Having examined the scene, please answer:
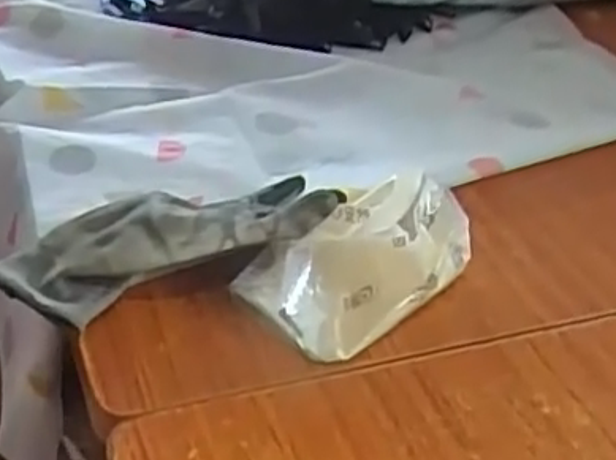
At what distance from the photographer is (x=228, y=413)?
20.07 inches

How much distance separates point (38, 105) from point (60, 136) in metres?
0.043

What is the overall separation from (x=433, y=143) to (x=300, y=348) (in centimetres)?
24.7

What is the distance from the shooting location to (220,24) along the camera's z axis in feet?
2.708

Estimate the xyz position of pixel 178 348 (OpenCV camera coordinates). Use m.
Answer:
(-0.075, 0.068, 0.539)

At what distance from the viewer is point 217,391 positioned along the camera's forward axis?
1.703 ft

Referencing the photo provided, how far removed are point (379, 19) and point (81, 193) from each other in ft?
1.296

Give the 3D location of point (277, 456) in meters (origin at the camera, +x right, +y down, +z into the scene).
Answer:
(-0.016, 0.117, 0.487)

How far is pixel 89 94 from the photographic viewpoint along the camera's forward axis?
73.9cm

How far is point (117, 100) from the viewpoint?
2.442 ft

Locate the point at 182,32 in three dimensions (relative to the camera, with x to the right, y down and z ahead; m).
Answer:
(-0.112, -0.177, 0.819)

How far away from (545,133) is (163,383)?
406 mm

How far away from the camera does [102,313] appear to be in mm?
550

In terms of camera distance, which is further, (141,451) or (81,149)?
(81,149)

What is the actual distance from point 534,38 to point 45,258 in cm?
53.5

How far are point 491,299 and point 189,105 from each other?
0.970ft

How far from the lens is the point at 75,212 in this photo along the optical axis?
24.10 inches

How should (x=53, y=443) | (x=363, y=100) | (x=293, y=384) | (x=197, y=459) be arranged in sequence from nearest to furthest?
(x=197, y=459) → (x=293, y=384) → (x=53, y=443) → (x=363, y=100)

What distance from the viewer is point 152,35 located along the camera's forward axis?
0.819m

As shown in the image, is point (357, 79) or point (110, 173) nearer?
point (110, 173)

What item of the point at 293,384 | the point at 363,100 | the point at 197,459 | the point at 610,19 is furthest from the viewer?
the point at 610,19

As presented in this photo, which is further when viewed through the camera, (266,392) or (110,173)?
(110,173)

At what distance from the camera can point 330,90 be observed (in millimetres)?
781
